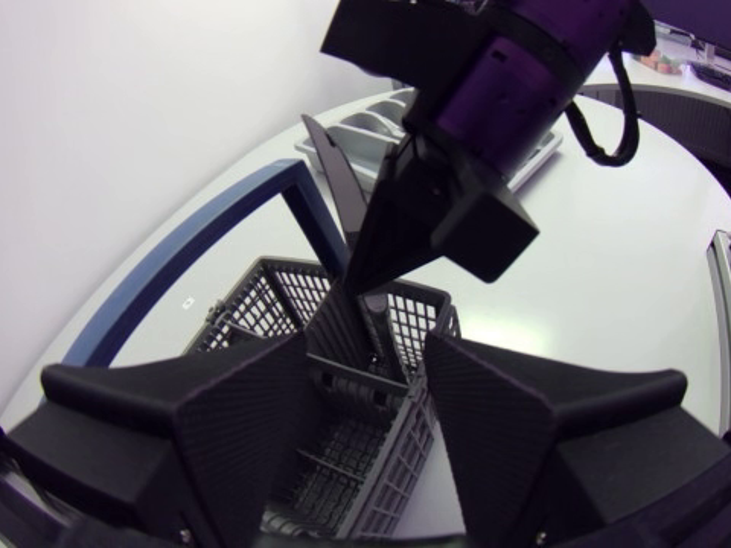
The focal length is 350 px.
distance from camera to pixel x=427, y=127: 121 mm.
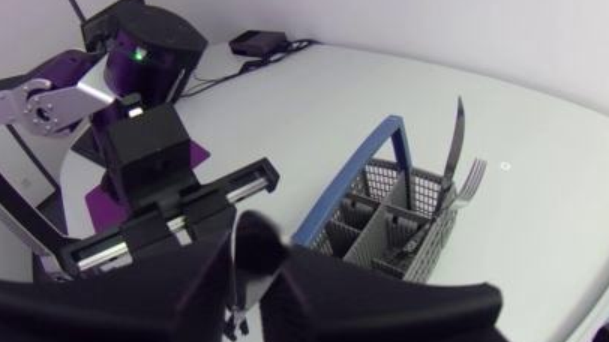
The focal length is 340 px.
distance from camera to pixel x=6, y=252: 1549 mm.
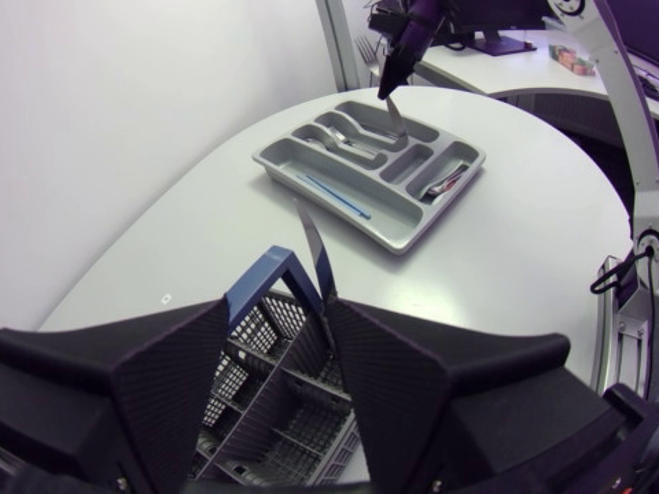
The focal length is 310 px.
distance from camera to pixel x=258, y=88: 848 mm.
